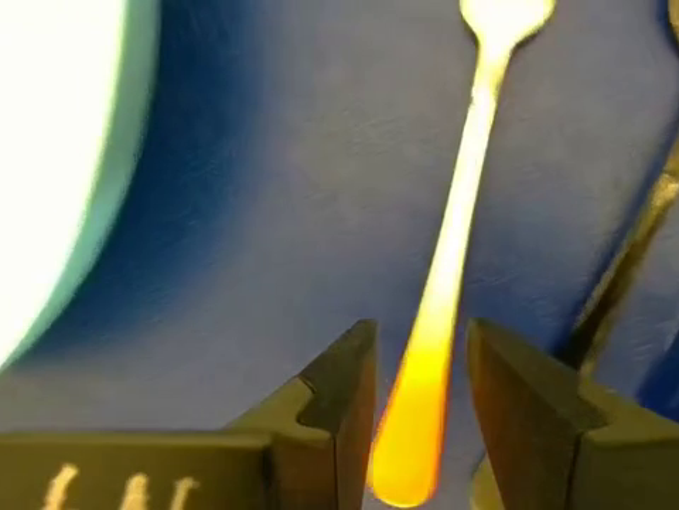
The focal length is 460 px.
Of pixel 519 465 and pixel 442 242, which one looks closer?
pixel 519 465

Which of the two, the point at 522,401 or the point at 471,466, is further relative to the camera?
the point at 471,466

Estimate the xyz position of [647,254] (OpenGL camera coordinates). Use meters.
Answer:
(0.073, 0.000, -0.102)

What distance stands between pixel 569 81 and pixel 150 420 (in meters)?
0.155

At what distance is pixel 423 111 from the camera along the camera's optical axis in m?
0.115

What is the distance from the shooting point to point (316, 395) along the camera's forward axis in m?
0.067

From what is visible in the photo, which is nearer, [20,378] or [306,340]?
[306,340]

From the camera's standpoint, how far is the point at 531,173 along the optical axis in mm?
108

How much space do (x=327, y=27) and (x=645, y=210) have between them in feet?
0.298

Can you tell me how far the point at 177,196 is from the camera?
13.8 centimetres

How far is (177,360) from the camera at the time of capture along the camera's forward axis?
0.144 meters

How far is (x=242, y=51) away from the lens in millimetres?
126

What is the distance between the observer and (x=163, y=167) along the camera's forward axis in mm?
138

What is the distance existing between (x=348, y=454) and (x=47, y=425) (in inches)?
5.71

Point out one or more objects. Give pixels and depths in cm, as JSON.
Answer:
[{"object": "fork", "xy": [443, 269], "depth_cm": 11.3}, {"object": "tray", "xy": [276, 170], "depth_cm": 12.8}, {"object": "spoon", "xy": [671, 170], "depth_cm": 9.9}]

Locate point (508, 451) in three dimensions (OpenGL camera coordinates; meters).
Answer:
(0.030, -0.034, -0.078)

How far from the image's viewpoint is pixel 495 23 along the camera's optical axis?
104 mm

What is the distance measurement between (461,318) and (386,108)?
57mm
